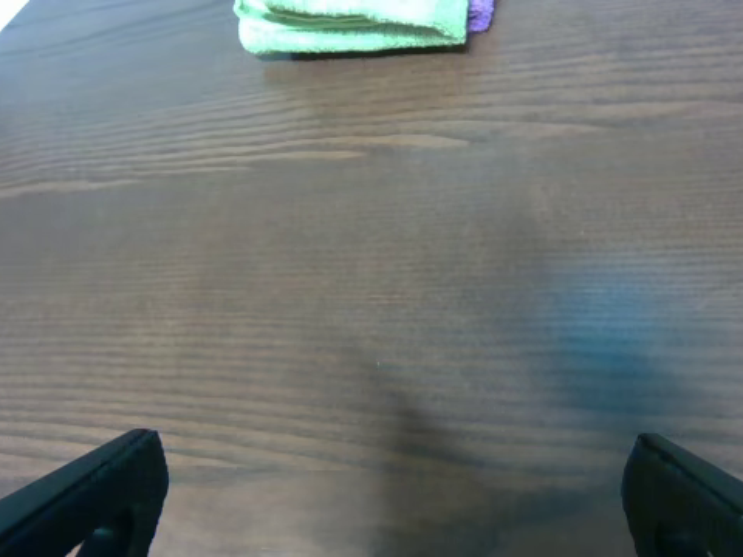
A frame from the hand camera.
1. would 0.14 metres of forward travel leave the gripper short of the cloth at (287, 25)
Yes.
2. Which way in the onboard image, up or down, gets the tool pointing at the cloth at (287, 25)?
up
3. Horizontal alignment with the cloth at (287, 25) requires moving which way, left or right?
left
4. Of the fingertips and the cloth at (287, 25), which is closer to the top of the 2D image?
The cloth at (287, 25).
